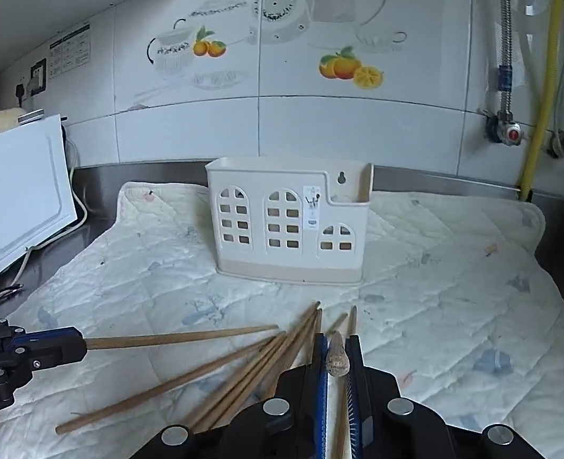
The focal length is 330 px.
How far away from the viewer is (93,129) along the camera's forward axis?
0.633 metres

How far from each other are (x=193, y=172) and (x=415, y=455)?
0.576 m

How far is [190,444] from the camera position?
2.51 inches

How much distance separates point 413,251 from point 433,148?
169mm

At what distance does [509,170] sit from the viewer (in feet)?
1.432

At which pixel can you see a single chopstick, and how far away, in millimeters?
(335,353), 105 millimeters

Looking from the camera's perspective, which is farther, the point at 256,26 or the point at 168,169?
the point at 168,169

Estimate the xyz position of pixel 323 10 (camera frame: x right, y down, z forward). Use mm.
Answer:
(50, -350, 430)

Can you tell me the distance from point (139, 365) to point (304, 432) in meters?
0.269

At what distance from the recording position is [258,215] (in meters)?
0.381

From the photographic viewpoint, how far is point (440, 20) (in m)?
0.382

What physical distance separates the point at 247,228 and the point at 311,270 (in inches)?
3.65

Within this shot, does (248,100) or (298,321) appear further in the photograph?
(248,100)

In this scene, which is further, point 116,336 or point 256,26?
point 256,26

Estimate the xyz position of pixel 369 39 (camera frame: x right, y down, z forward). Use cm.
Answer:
(12.1, -29.7, 43.1)

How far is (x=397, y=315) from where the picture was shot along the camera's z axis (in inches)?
13.13

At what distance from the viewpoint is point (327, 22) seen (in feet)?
1.432

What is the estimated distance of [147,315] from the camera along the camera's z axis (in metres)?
0.351

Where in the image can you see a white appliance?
(10, 198)
